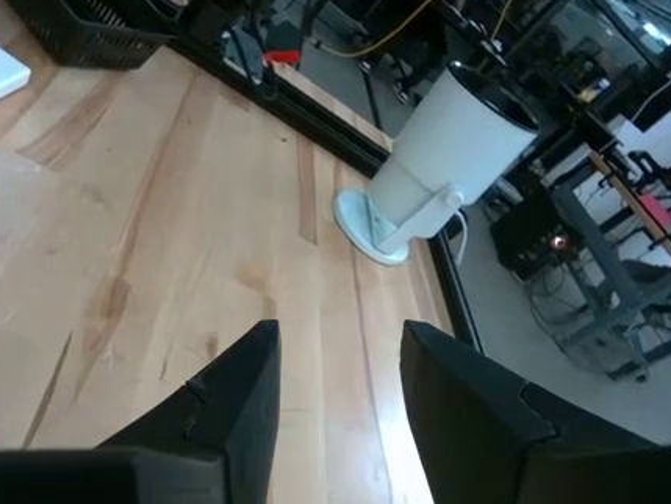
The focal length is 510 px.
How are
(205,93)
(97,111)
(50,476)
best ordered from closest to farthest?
(50,476), (97,111), (205,93)

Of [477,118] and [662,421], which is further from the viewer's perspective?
[662,421]

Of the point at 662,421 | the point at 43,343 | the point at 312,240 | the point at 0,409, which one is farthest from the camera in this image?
the point at 662,421

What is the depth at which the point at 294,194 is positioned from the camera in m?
0.525

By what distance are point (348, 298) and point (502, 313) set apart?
2.690m

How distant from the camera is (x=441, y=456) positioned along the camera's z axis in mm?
86

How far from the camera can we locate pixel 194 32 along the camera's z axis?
0.555 metres

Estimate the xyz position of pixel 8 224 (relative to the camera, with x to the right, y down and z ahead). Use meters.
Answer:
(-0.191, -0.016, 0.285)

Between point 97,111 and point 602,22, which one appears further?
point 602,22

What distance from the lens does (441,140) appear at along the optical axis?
0.477 m

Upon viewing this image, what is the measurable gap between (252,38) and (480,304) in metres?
2.483

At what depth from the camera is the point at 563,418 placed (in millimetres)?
67

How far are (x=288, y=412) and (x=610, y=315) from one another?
330.0 centimetres

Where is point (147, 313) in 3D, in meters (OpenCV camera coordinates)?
(-0.118, 0.039, 0.311)

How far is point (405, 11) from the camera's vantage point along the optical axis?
3899mm

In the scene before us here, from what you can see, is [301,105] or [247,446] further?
[301,105]

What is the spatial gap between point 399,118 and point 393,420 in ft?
11.996

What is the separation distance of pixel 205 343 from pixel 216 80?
358 millimetres

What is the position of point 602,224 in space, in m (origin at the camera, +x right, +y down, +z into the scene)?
(1.971, -0.202, 3.878)

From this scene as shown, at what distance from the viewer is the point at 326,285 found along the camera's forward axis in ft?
1.501

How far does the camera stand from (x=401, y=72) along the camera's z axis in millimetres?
4142

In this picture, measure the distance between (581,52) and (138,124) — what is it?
5.305 meters

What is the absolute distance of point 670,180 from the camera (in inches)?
144.53
